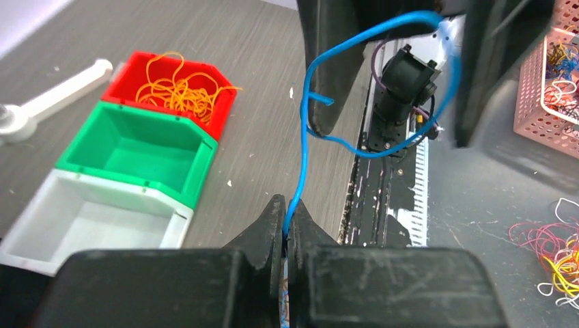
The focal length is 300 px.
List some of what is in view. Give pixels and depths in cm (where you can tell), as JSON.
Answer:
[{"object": "red bin", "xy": [220, 113], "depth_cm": 50.1}, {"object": "green bin", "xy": [136, 145], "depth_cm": 49.6}, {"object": "blue cable", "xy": [302, 147]}]

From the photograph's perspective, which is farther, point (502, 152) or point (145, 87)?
point (502, 152)

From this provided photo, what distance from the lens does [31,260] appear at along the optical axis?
32.4cm

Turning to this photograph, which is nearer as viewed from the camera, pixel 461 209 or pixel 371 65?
pixel 461 209

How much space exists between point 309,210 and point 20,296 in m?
0.384

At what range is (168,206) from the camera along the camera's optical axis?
0.397 meters

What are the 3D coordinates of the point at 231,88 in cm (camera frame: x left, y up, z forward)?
(10.3, 13.8, 52.5)

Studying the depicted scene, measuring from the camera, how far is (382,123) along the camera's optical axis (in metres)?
0.571

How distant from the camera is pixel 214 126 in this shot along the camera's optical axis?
1.591ft

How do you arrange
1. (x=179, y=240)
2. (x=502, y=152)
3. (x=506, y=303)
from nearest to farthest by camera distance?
1. (x=179, y=240)
2. (x=506, y=303)
3. (x=502, y=152)

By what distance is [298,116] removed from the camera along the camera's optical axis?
570 mm

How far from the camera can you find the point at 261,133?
539 mm

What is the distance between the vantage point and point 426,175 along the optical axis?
20.86 inches

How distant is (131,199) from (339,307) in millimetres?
430

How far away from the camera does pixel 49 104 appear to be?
19.65 inches

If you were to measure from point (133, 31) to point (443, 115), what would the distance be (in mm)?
688

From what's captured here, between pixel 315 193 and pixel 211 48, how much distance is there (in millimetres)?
400

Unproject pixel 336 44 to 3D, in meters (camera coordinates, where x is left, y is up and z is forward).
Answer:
(-0.021, 0.054, 0.130)
